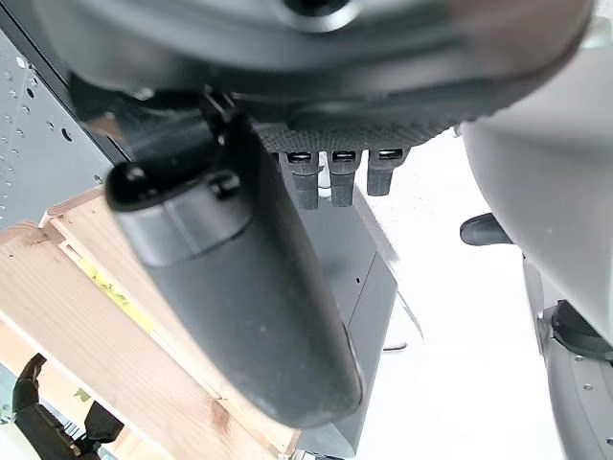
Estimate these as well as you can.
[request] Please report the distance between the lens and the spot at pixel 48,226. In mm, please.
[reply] about 273 mm
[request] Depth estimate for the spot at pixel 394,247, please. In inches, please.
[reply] about 27.1 in
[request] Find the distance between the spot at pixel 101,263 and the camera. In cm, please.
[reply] about 28.4 cm
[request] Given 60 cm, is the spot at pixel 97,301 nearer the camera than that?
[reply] yes
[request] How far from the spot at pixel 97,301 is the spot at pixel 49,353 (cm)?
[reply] about 5.3 cm
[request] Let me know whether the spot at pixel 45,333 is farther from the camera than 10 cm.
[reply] yes
